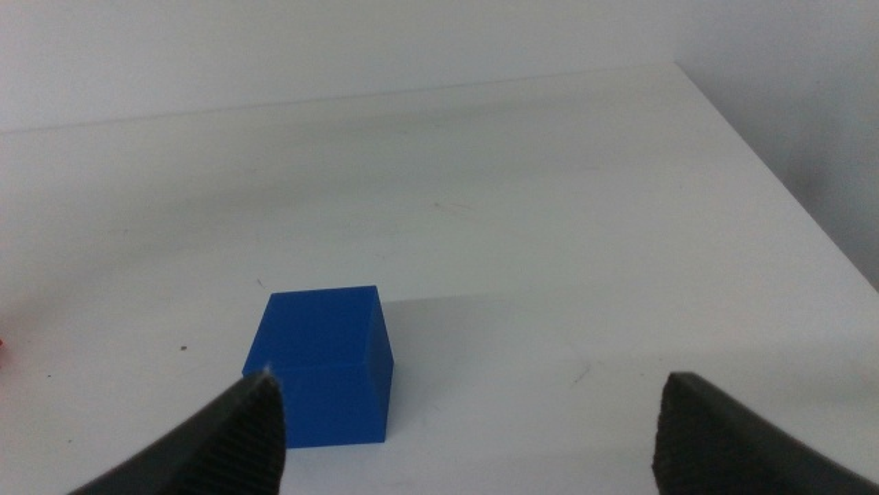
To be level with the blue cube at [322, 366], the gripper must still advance 11.6 cm.
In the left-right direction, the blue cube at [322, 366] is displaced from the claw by 5.3 cm left.
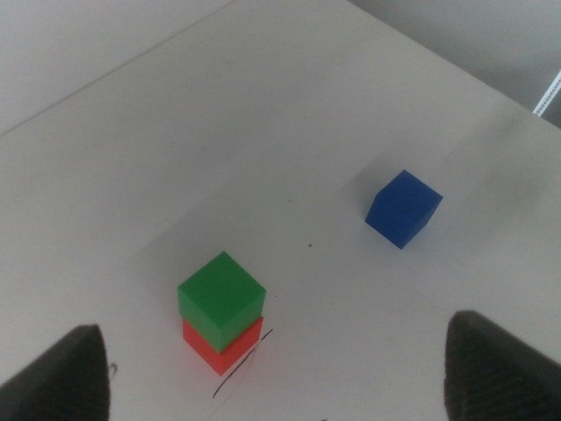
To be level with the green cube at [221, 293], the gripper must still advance 27.6 cm.
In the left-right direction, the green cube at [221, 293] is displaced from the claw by 3.5 cm left.
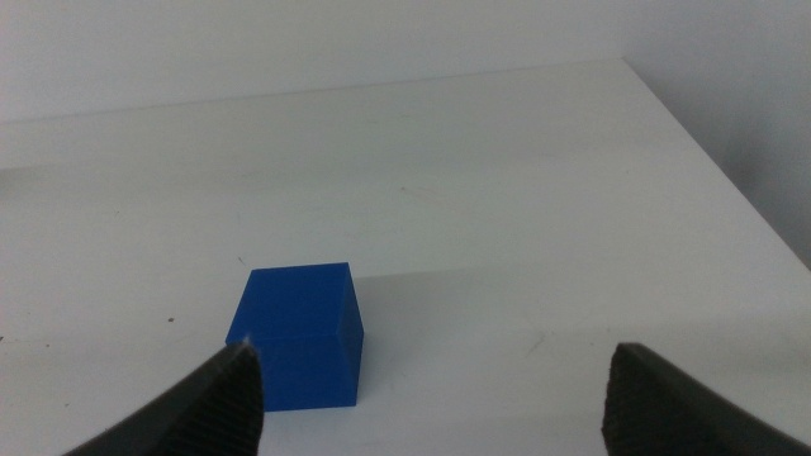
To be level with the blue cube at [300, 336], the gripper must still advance 11.6 cm.
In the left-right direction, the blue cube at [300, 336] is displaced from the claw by 5.1 cm left.
